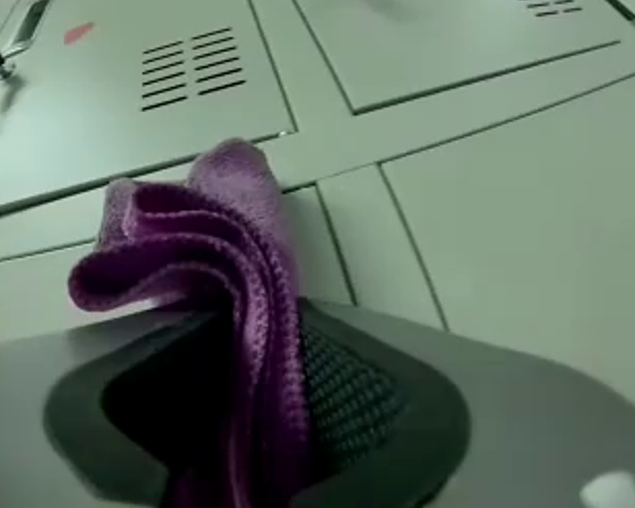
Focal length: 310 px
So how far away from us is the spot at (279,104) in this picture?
about 15.5 cm
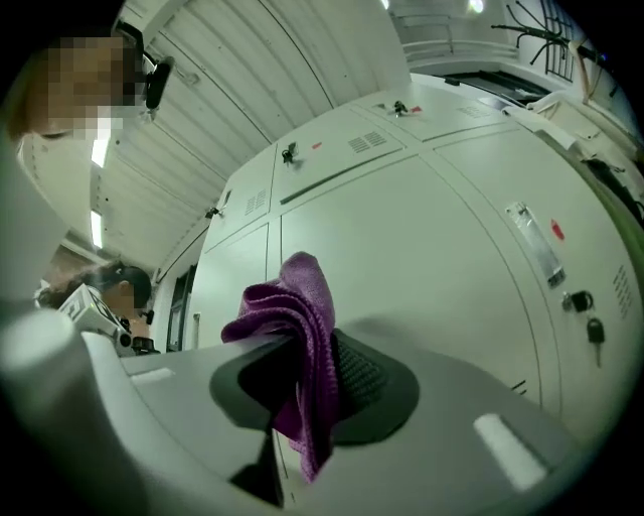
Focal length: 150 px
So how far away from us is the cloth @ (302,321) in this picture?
about 9.5 cm
